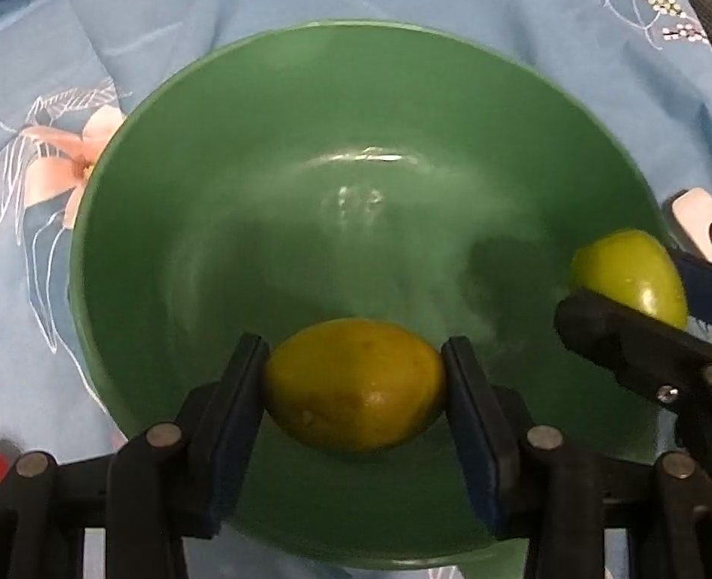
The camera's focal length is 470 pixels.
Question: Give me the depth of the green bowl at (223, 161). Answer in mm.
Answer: Roughly 193 mm.

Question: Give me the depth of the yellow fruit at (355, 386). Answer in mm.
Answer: Roughly 102 mm.

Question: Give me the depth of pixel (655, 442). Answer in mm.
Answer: Roughly 111 mm.

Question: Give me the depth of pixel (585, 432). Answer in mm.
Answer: Roughly 135 mm.

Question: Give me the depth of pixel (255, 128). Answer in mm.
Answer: Roughly 195 mm.

